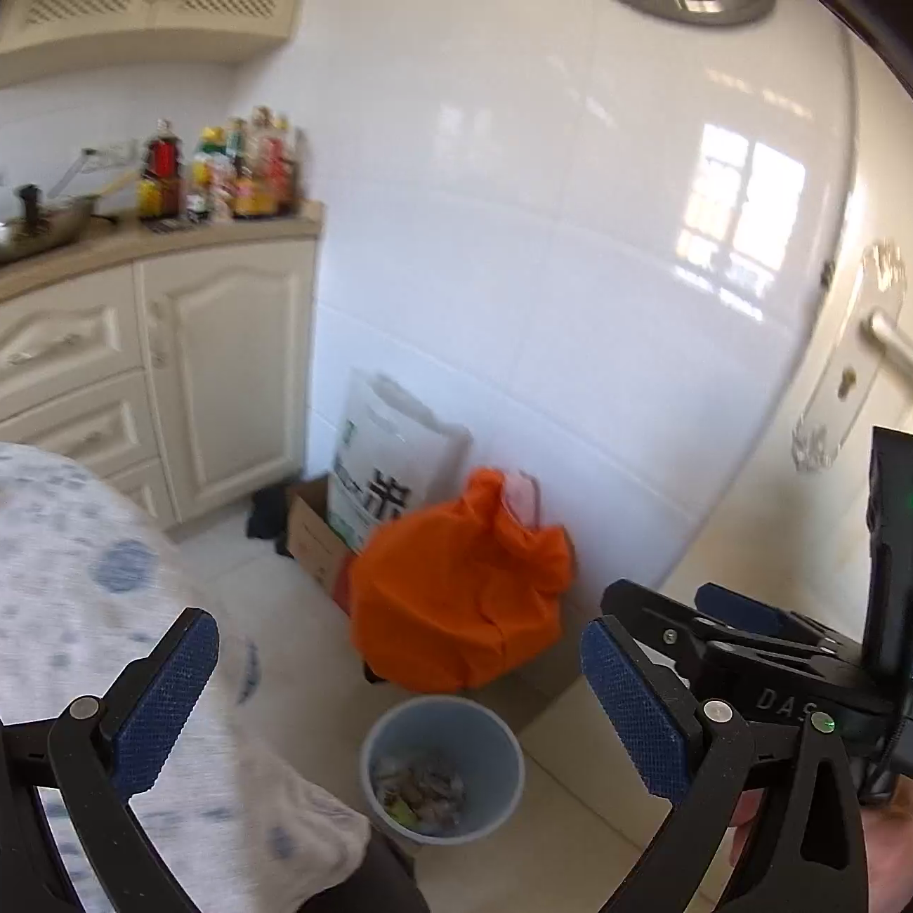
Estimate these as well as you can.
Q1. Toward which side of the frame must the cardboard box at (315,546) be moved to get to the orange bag at (456,590)? Say left or right.
A1. Right.

Q2. Is the orange bag at (456,590) narrow enough for a 8 inches grip?
A2. No.

Q3. Which way, closer to the camera or farther from it, must the orange bag at (456,590) be carried to arrive at the cardboard box at (315,546)?
A3. Farther.

